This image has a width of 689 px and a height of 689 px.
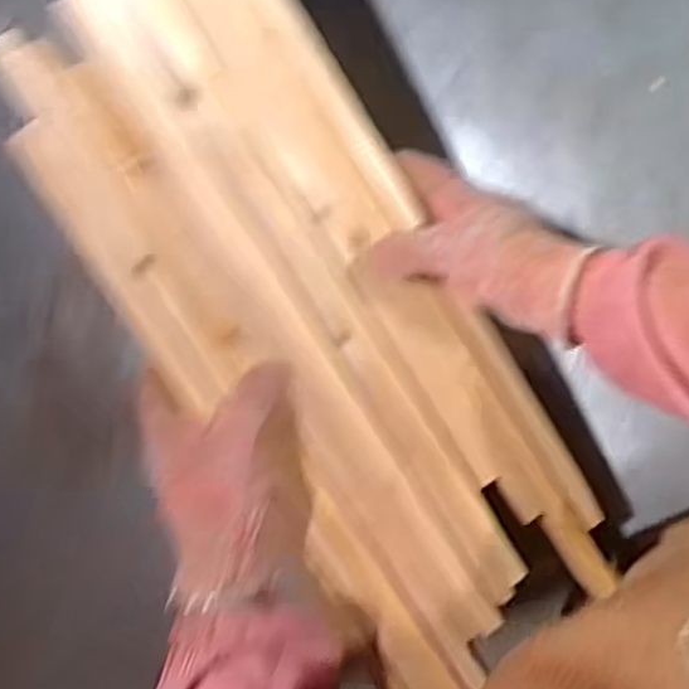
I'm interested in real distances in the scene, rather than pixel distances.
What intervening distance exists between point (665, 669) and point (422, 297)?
1.023 feet

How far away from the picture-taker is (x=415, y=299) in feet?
1.725

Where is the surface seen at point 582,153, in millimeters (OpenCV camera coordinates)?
(193, -155, 621)

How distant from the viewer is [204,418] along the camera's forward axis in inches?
20.33

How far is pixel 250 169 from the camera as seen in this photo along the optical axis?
1.706 ft

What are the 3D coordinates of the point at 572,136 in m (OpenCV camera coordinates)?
(0.186, -0.170, 0.624)

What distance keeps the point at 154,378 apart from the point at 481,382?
205 millimetres

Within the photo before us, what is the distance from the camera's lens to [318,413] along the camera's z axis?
54.0cm

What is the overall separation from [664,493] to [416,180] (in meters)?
0.310

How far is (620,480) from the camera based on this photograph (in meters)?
0.614

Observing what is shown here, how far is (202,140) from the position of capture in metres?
0.514

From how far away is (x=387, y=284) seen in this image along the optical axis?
0.525 meters

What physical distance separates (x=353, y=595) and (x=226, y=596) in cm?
9.7

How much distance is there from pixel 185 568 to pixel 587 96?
17.62 inches

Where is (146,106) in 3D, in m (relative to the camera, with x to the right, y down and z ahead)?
(-0.116, -0.147, 0.505)

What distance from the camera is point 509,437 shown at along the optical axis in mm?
543

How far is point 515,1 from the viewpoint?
0.632 meters
